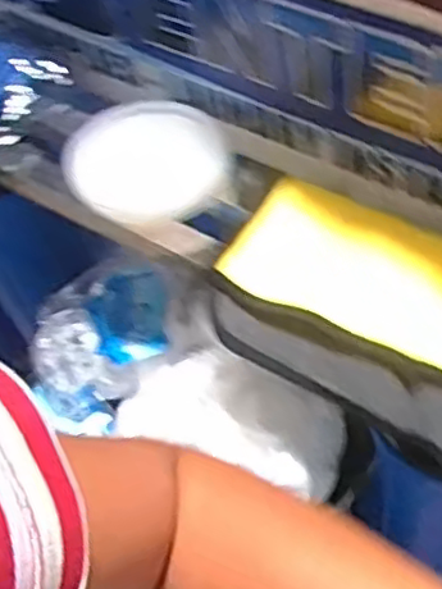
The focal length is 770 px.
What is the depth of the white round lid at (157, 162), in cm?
57.4
